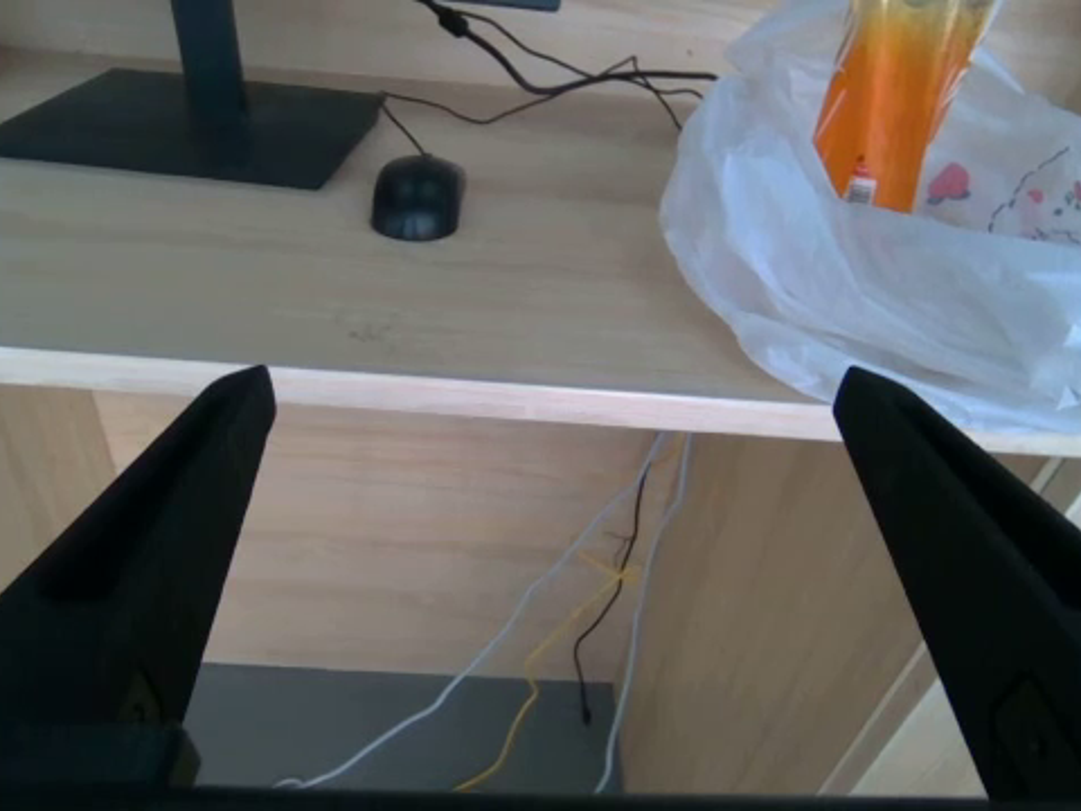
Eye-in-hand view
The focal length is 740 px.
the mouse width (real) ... 2.0 inches
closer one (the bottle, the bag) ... the bag
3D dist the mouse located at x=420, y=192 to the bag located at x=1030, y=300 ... 11.8 inches
